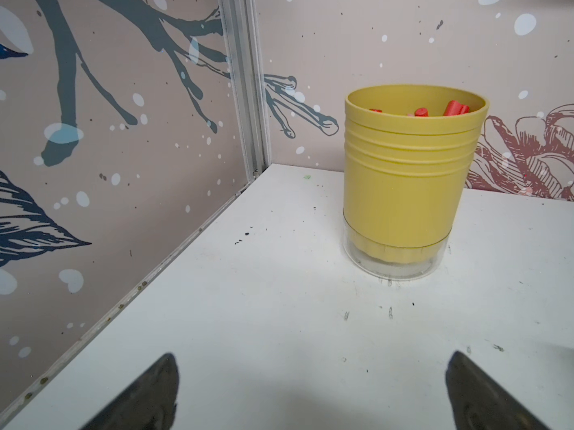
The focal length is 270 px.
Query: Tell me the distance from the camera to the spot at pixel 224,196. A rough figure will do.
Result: 20 in
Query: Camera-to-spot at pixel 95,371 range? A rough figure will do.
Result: 9 in
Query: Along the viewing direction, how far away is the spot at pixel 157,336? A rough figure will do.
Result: 10 in
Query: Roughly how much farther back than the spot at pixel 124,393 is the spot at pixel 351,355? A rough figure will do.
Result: 5 in
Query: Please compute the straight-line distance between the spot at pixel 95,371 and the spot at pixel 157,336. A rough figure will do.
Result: 2 in
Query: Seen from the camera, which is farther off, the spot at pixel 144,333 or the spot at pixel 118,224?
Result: the spot at pixel 118,224
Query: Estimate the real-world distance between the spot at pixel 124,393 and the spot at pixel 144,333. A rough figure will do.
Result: 8 in
